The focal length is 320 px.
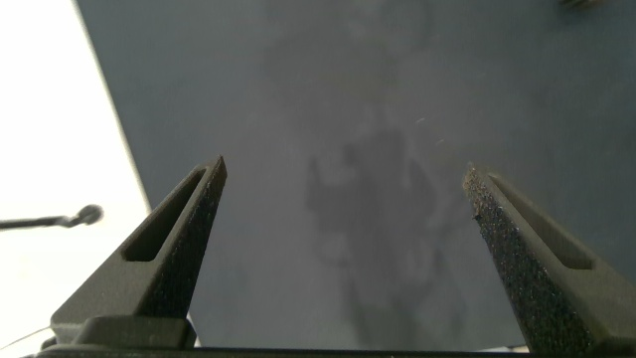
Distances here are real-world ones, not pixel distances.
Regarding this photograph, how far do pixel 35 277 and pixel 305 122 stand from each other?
1619 millimetres

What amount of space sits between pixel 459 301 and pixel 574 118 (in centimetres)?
20.9

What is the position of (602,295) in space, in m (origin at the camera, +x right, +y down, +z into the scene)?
(0.064, 0.026, 0.071)

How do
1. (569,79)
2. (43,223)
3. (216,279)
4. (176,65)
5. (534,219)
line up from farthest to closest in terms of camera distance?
(43,223)
(216,279)
(176,65)
(569,79)
(534,219)

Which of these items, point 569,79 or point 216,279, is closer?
point 569,79

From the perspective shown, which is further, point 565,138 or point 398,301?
point 398,301

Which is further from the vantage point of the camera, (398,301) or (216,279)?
(216,279)

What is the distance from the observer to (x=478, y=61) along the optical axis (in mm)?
301

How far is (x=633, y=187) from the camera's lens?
0.30 metres

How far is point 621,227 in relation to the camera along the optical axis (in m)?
0.30

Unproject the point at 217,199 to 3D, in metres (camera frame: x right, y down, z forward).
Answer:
(-0.036, 0.007, 0.116)

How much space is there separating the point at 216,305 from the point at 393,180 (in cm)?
25.3

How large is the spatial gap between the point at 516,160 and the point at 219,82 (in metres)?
0.31

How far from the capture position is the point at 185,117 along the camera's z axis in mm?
353

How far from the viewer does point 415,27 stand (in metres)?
0.30

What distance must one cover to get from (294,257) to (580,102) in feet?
1.04

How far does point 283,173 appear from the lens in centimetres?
34.6

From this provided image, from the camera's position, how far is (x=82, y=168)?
4.035 ft

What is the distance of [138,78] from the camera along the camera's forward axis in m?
0.35

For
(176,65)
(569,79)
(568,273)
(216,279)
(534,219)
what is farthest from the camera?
(216,279)

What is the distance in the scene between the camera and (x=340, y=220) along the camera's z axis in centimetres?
34.4

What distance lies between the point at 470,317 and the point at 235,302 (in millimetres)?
261

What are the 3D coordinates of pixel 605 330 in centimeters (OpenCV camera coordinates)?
(6.1, 3.2, 6.7)
